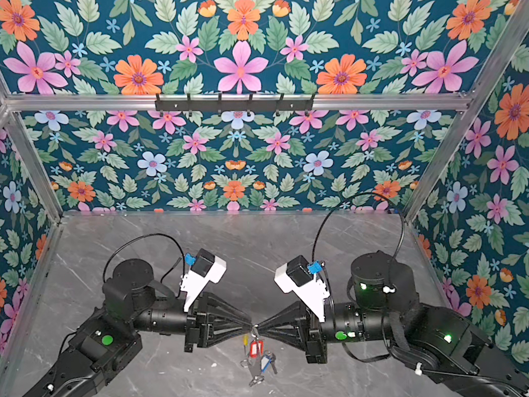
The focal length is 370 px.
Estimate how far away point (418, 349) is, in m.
0.450
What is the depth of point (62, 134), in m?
1.039
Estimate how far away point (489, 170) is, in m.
0.924
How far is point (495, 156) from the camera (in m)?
0.900
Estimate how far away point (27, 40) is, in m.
0.845
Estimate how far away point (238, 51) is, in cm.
86.5
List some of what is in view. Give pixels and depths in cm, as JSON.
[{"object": "black hook rail", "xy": [219, 106], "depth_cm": 93.5}]
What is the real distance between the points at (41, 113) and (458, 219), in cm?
117.9
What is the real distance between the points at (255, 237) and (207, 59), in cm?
53.4
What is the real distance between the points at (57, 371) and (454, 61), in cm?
107.0
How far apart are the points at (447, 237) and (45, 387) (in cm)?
110.6
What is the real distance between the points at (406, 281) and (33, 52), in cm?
92.2
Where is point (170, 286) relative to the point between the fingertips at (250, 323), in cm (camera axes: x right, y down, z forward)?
-12.4, -6.2, -2.0
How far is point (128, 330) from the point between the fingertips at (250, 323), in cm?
18.8
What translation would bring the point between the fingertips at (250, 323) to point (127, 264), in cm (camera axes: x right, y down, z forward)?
-18.2, -9.7, -5.3
